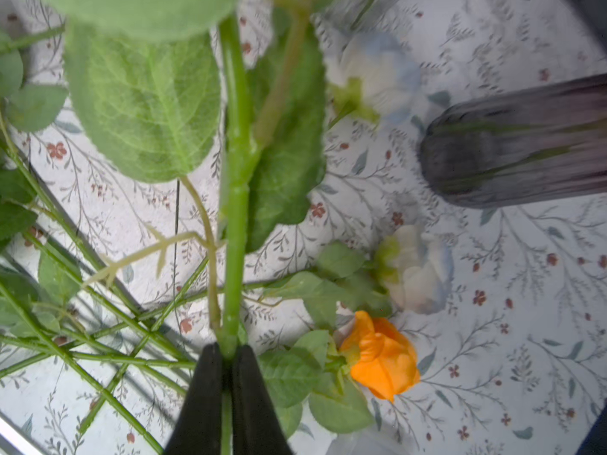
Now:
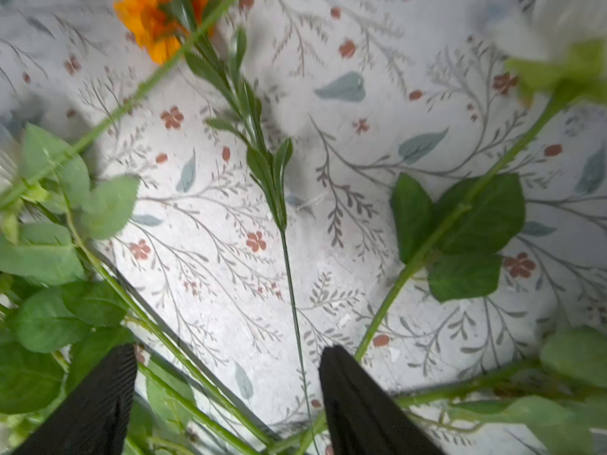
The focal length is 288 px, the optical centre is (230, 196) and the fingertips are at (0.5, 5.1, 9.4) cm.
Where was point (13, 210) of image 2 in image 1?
out of view
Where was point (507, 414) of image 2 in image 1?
[293, 290]
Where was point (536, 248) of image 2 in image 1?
[327, 201]
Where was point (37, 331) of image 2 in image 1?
out of view
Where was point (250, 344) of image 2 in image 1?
[138, 240]
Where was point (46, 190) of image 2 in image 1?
out of view
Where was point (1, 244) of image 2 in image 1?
out of view
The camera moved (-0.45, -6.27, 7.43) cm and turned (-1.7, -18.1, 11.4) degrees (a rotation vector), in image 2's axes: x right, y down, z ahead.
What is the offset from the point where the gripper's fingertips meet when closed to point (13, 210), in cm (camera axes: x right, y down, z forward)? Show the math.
Match in image 1: out of view, so can't triangulate
Depth by eye ≈ 20.3 cm
Right of the camera = (x - centre x) · depth / focal length = (13 - 230) · 20.3 / 288 = -15.3 cm
Down from the camera = (y - centre y) · depth / focal length = (210 - 196) · 20.3 / 288 = 1.0 cm
Offset = (right, down, depth) - fingertips = (-15.3, 1.0, 20.3) - (0.5, 5.1, 9.4) = (-15.8, -4.1, 10.9) cm
Would the fingertips close on that exact spot? no
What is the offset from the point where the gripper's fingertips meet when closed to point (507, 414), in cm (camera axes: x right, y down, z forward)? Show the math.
Match in image 1: (293, 290)
Lens distortion: small
Corrected for the turn = (293, 290) rotated by (1.7, 18.1, -11.4) degrees = (418, 267)
Parallax in y = 267 - 414 = -147 px
Pixels from centre = 267 - 196 = 71 px
Depth = (focal length · move down - pixels from centre · move ahead) / parallax = (288 · (-6.27) - 71 · 7.43) / (-147) = (-1805.76 - 527.53) / (-147) = -2333.29 / (-147) = 15.9 cm
Right of the camera ≈ 15.4 cm
Down from the camera ≈ 11.3 cm
Offset = (right, down, depth) - fingertips = (15.4, 11.3, 15.9) - (0.5, 5.1, 9.4) = (14.9, 6.2, 6.5) cm
Would the fingertips close on that exact spot? no
